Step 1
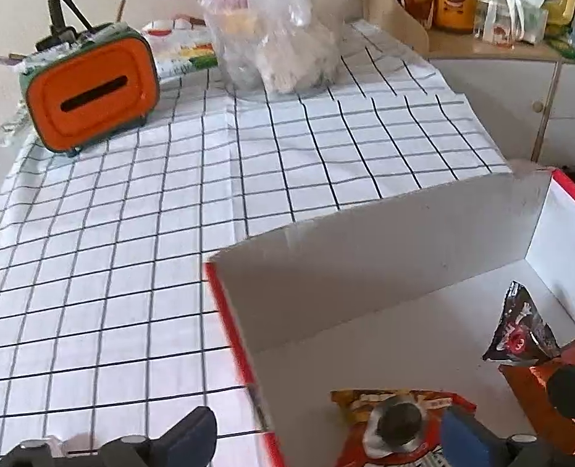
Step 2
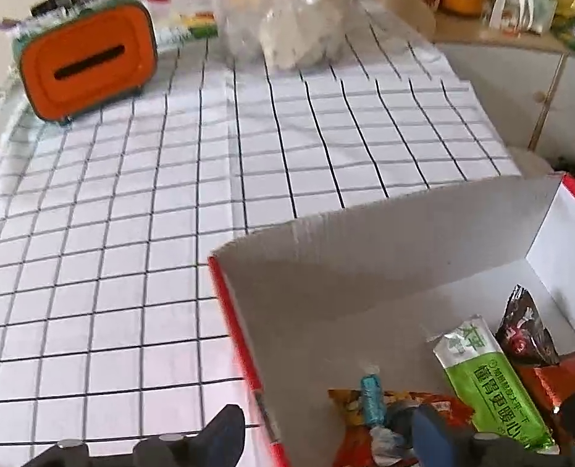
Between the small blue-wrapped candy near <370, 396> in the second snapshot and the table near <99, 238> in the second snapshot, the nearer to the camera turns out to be the small blue-wrapped candy.
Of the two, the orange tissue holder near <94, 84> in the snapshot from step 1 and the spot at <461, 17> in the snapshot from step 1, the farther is the spot at <461, 17> in the snapshot from step 1.
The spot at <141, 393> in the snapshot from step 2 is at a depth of 32.5cm.
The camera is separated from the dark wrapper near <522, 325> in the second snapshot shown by 30.3cm.
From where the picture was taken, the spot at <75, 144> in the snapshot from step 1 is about 61.2cm away.
